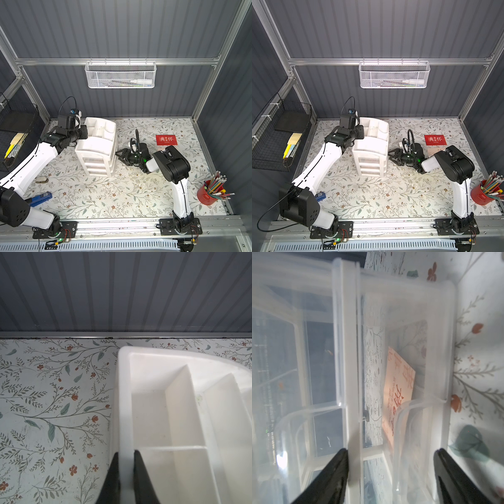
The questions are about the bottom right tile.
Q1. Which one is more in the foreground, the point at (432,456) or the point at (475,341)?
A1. the point at (475,341)

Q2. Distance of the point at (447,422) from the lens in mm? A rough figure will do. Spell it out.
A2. ninety-eight millimetres

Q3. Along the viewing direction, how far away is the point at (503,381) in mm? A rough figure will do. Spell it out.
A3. sixty millimetres

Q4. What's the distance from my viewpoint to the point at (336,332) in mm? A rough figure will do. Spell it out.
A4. eighty-five millimetres

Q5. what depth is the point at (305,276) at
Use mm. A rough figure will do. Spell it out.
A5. eighty-one millimetres

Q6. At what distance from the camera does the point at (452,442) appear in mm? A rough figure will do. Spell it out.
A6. ninety-six millimetres

